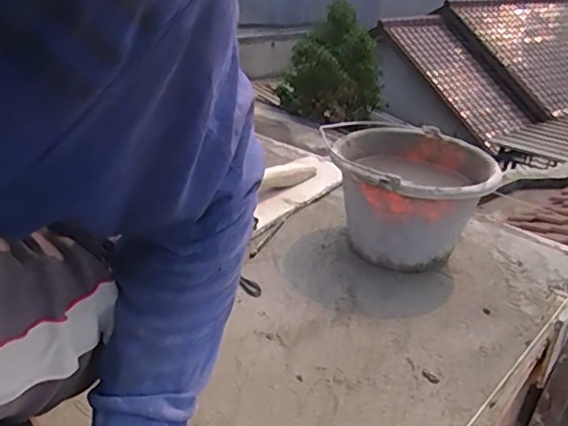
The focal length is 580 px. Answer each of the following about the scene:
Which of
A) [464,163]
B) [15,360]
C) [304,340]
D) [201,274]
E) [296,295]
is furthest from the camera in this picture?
[464,163]

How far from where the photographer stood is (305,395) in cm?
65.2

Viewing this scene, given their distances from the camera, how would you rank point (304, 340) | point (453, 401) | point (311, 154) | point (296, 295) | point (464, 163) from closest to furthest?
1. point (453, 401)
2. point (304, 340)
3. point (296, 295)
4. point (464, 163)
5. point (311, 154)

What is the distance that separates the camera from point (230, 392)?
0.649 metres

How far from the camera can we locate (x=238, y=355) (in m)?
0.692

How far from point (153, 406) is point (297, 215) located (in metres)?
0.628

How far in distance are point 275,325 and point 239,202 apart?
0.397m

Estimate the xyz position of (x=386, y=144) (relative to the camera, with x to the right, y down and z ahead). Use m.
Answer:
(0.165, -0.111, 0.953)

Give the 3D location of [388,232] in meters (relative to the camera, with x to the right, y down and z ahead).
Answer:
(0.150, 0.028, 0.844)

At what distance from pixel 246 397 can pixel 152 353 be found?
0.272m

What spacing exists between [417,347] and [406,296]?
113 millimetres

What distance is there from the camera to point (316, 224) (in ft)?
3.273

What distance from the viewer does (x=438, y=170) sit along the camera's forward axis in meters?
0.920

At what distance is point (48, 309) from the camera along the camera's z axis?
13.53 inches

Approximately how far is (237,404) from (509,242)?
1.863 ft

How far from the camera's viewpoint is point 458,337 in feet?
2.486

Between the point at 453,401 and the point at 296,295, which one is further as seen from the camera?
the point at 296,295

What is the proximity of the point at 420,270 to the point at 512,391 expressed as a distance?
238 millimetres

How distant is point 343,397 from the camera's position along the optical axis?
650 mm

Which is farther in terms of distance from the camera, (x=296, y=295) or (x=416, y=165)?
(x=416, y=165)

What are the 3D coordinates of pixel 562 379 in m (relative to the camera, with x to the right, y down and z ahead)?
(0.427, 0.255, 0.910)

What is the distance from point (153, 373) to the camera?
0.401 meters

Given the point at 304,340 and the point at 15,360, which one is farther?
the point at 304,340
